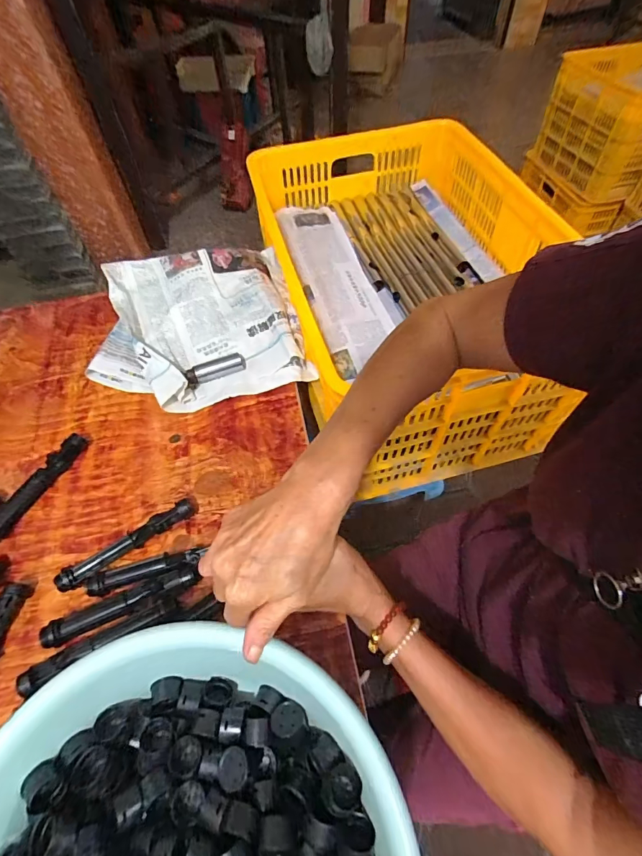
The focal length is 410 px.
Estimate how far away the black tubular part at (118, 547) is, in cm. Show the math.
Opposite edges: (56, 586), (196, 502)
Actual size ≈ 17.3 cm
Size in pixels = √((196 − 56)² + (586 − 502)²) = 163 px
Distance from the camera = focal length × actual size / size in pixels = 410 × 17.3 / 163 = 43.5 cm
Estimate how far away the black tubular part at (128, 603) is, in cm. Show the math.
Opposite edges: (40, 641), (198, 571)
Actual size ≈ 17.0 cm
Size in pixels = √((198 − 40)² + (641 − 571)²) = 173 px
Distance from the camera = focal length × actual size / size in pixels = 410 × 17.0 / 173 = 40.3 cm
